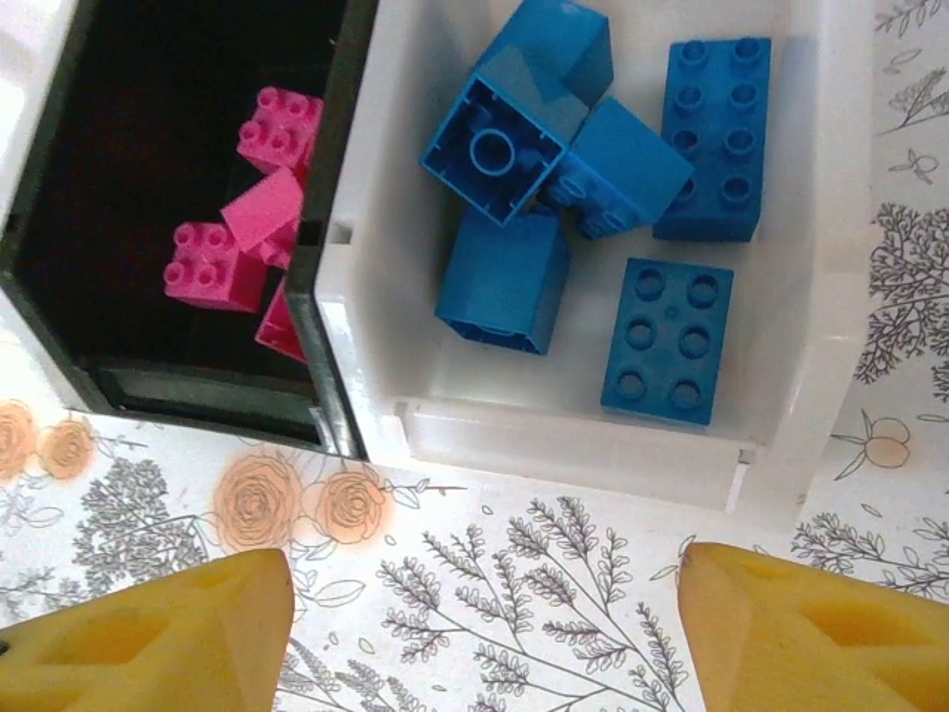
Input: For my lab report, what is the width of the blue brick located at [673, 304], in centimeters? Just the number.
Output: 3.1
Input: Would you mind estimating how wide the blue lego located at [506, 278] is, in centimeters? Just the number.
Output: 3.8
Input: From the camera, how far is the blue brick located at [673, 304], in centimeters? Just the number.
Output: 17.4
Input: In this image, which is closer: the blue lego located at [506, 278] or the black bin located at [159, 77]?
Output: blue lego
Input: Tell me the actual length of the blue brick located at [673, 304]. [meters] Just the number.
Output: 0.047
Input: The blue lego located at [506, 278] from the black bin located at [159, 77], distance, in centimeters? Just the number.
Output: 16.1
